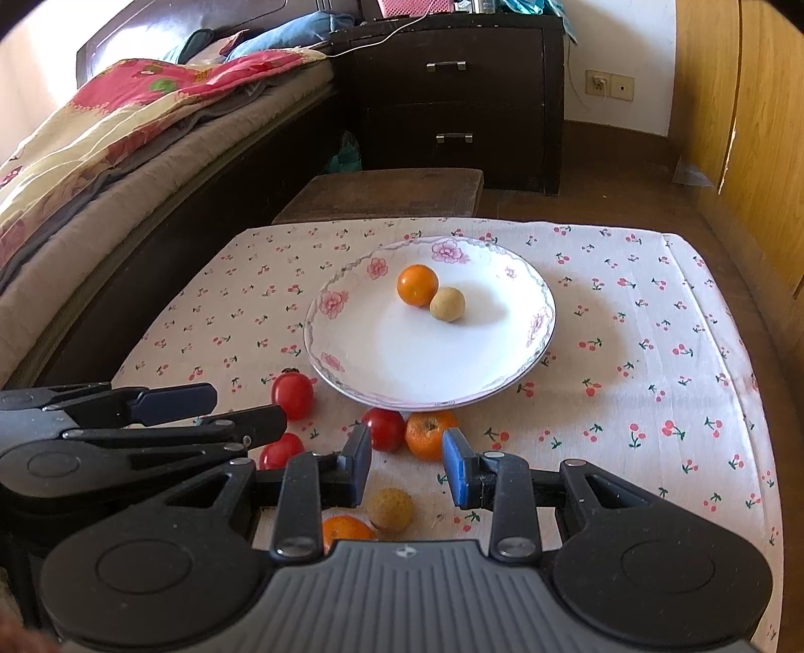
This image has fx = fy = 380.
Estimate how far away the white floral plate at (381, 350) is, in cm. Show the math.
Physical span ≈ 18.1 cm
Opposite edges: (304, 341), (554, 305)
Span in the image = sqrt((554 - 304)^2 + (341 - 305)^2) = 253 px
Depth = focal length * physical span / span in the image = 380 * 18.1 / 253 = 27.2 cm
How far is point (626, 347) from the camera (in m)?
0.253
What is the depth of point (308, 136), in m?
0.700
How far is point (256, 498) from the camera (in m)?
0.081
